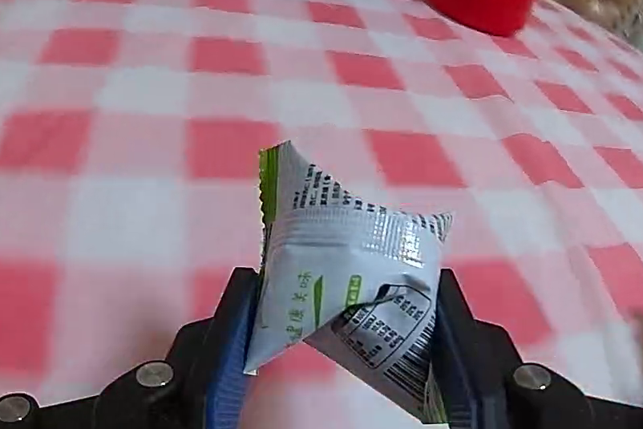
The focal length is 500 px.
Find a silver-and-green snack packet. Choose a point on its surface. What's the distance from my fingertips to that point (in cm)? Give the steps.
Where the fingertips would meet: pixel (339, 282), depth ≈ 13.1 cm
Silver-and-green snack packet: pixel (350, 267), depth ≈ 9.8 cm
Forward = object depth − fingertip depth = 9.8 − 13.1 = -3.3 cm
Right of the fingertips ≈ 0.2 cm
Down from the fingertips ≈ -1.2 cm
Total distance = √(forward² + right² + down²) = √((-3.3)² + 0.2² + (-1.2)²) = 3.5 cm
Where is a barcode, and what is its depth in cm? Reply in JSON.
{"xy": [409, 372], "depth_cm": 9.8}
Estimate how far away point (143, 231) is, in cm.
20.5
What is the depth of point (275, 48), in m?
0.378
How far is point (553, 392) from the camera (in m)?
0.072
